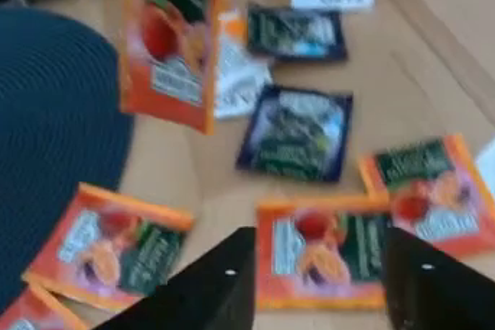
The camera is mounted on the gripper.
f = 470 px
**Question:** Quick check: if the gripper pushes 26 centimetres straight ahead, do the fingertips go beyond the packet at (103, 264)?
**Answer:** yes

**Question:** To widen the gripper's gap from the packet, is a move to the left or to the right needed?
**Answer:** right

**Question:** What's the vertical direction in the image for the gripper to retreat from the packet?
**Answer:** up

